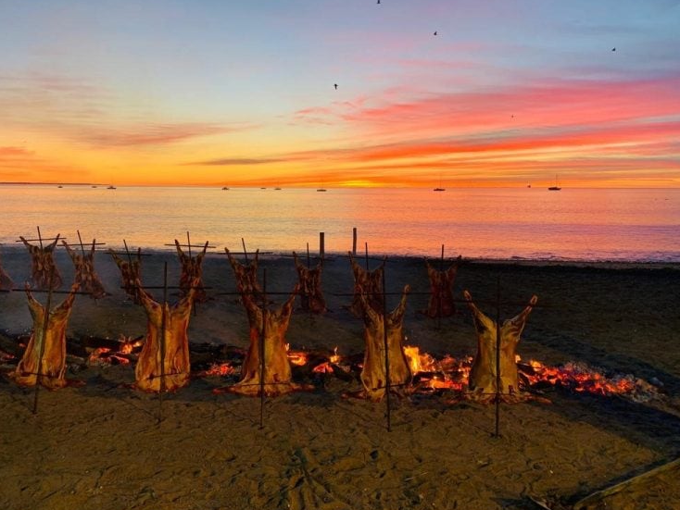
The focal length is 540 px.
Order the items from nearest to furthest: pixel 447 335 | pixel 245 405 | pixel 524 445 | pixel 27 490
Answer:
1. pixel 27 490
2. pixel 524 445
3. pixel 245 405
4. pixel 447 335

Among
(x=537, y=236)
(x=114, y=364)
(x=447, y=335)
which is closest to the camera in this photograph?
(x=114, y=364)

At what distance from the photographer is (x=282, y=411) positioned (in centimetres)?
1024

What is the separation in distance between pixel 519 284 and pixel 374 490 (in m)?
19.7

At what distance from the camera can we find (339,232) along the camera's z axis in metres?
68.6

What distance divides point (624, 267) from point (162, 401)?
98.5ft

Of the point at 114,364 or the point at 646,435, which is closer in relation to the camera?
the point at 646,435

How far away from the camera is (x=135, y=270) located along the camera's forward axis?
16.1 m

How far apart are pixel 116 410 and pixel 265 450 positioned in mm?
3359

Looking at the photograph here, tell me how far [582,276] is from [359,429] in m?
21.5

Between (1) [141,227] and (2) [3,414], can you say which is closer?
(2) [3,414]

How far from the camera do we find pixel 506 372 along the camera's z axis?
10.7m

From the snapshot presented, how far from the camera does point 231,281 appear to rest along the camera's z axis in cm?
2548

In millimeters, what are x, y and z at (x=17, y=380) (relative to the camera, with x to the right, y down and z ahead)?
(-6737, 2631, 11170)

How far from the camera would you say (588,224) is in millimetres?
77059

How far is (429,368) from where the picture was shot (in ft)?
41.2

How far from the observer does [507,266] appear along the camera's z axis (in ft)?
105

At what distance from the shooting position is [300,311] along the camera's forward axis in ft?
61.6

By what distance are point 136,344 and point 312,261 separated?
68.5ft

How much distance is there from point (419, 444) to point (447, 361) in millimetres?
4452

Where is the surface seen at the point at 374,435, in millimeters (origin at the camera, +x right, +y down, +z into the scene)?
(600, 3120, 9253)

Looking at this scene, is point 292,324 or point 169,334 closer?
point 169,334

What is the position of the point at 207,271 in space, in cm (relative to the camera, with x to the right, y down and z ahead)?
(-697, 88, 2808)
